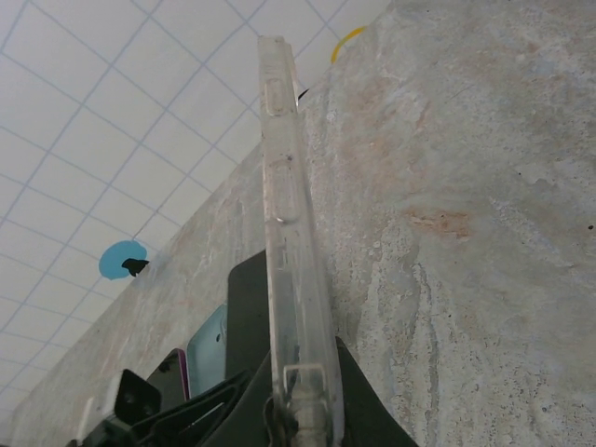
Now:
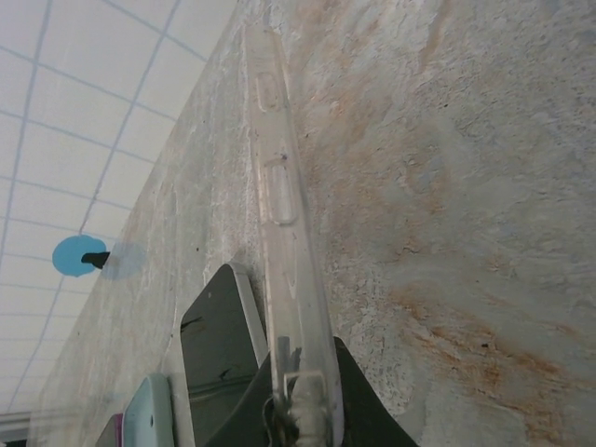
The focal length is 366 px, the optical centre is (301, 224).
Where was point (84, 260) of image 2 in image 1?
[124, 264]
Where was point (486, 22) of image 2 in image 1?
[443, 112]
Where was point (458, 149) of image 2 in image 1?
[432, 154]
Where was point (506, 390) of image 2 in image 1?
[450, 226]
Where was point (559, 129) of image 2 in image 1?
[467, 144]
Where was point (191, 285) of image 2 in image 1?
[259, 249]
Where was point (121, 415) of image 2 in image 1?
[181, 349]
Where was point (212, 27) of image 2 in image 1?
hidden
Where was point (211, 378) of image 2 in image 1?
hidden
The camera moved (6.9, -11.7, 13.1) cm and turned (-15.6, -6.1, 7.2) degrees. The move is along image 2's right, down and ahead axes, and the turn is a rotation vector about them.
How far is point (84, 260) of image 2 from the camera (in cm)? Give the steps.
In image 1: (124, 264)
Lens distortion: small
With the camera's turn undone = (124, 264) rotated by (15.6, 6.1, -7.2) degrees = (170, 183)
Shift in x = 170 − 84 = 86 px
Pixels from centre = 170 − 301 = -131 px
Depth = (focal length × move right − pixels from centre × move ahead) / shift = (366 × 6.9 − (-131) × 13.1) / 86 = (2525.4 − (-1716.1)) / 86 = 4241.5 / 86 = 49.3 cm
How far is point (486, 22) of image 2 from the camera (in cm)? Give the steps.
In image 1: (443, 112)
Lens distortion: small
With the camera's turn undone = (443, 112) rotated by (15.6, 6.1, -7.2) degrees = (490, -44)
Shift in y = -44 − 22 = -66 px
Pixels from centre = -44 − 224 = -268 px
Depth = (focal length × move down − pixels from centre × move ahead) / shift = (366 × (-11.7) − (-268) × 13.1) / (-66) = (-4282.2 − (-3510.8)) / (-66) = -771.4 / (-66) = 11.7 cm
